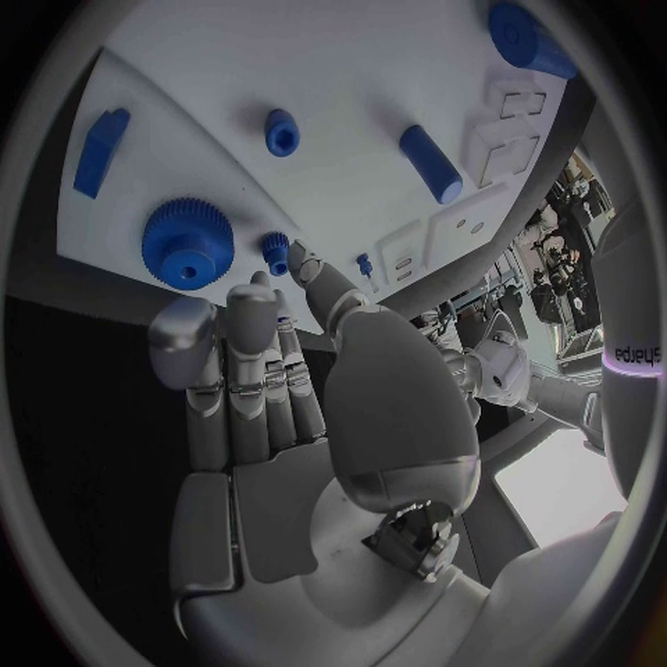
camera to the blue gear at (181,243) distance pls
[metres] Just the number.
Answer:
0.080
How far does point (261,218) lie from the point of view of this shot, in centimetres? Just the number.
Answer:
11.2
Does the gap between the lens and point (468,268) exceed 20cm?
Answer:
yes
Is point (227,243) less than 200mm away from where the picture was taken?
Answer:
yes
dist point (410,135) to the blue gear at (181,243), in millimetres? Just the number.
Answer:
131
